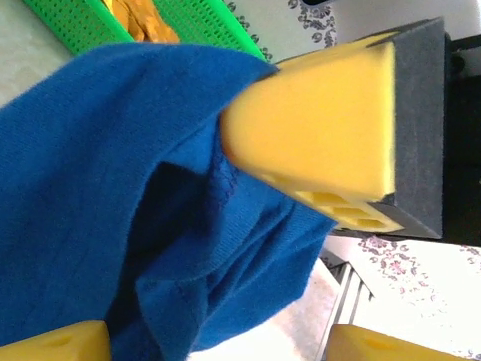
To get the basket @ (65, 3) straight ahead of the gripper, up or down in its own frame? up
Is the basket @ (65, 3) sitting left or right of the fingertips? left
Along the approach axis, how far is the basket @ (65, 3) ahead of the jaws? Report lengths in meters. 0.390 meters
